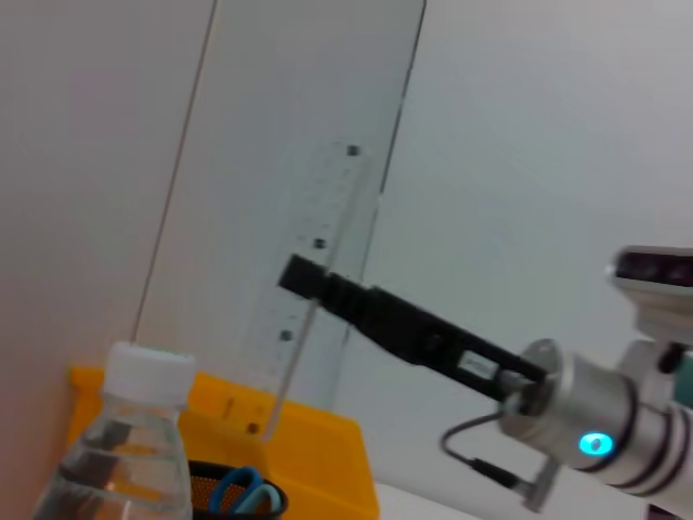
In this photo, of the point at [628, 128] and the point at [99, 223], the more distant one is the point at [628, 128].
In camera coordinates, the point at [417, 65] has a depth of 37 in.
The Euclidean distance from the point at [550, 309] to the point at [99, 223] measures 21 in.
